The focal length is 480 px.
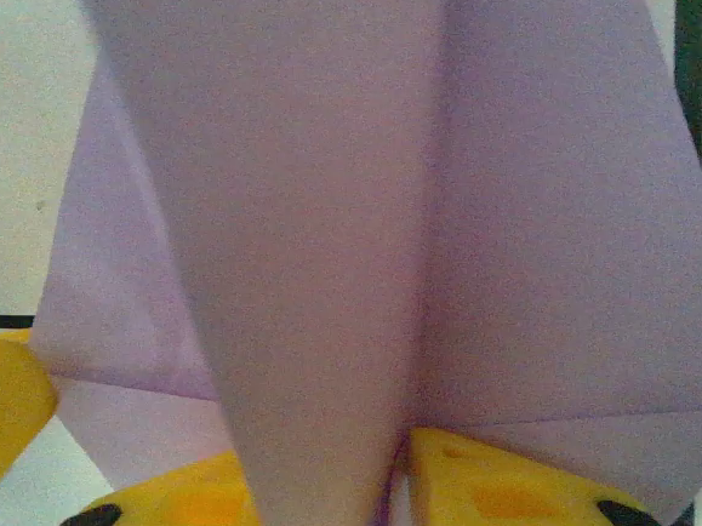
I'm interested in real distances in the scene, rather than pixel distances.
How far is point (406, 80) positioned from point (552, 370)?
5.7 centimetres

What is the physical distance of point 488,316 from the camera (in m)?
0.086

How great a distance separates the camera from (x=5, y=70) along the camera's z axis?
123mm

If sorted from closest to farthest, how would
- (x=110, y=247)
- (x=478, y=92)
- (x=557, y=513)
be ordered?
(x=557, y=513), (x=478, y=92), (x=110, y=247)

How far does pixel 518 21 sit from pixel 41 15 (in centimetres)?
11.2

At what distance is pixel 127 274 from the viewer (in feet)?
0.380

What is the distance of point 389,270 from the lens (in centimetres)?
9.1

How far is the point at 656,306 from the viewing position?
0.078m

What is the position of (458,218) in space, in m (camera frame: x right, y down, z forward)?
(0.019, -0.008, 0.086)

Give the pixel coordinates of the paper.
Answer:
(320, 251)

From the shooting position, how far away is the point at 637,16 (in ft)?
0.249

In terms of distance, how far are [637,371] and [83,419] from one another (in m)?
0.133

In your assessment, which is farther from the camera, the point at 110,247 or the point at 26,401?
the point at 110,247

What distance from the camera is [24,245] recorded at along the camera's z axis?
0.128 m

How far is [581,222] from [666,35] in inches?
1.20

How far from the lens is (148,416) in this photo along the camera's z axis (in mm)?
119

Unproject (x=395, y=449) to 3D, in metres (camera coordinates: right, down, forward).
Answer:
(0.009, 0.036, 0.091)

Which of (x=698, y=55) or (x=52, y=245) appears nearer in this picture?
(x=698, y=55)
